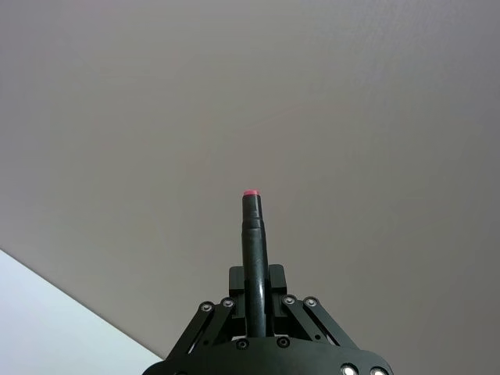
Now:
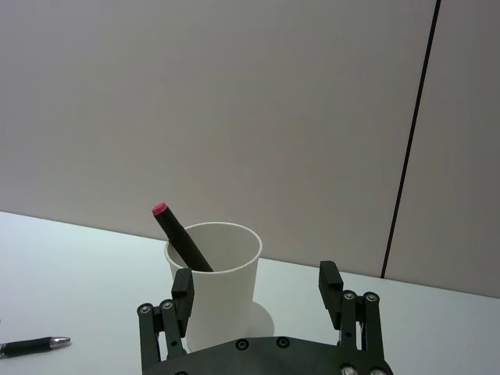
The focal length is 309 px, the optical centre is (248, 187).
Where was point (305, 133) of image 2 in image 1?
[388, 276]
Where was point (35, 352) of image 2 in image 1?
out of view
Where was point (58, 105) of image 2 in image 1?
[88, 126]
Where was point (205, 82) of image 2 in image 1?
[277, 164]
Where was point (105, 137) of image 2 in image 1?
[125, 183]
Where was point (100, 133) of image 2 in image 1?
[120, 176]
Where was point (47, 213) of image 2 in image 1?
[12, 243]
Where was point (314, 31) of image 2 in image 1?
[444, 154]
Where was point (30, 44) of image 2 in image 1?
[91, 54]
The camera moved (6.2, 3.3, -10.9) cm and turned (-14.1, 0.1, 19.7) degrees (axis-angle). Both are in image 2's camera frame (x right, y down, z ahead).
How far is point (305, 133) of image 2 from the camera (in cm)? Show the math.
Same point in image 1: (388, 276)
Lens distortion: small
Corrected for the turn = (388, 276) rotated by (14.1, -0.1, -19.7) degrees = (393, 149)
Disparity in x = 393 - 305 = 88 px
Pixels from centre = 393 - 248 = 145 px
Depth = (focal length * move right - pixels from centre * move ahead) / disparity = (309 * 6.2 - 145 * (-10.9)) / 88 = (1915.8 - (-1580.5)) / 88 = 3496.3 / 88 = 39.7 cm
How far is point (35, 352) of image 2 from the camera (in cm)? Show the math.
Same point in image 1: out of view, so can't triangulate
Depth by eye: about 30.6 cm
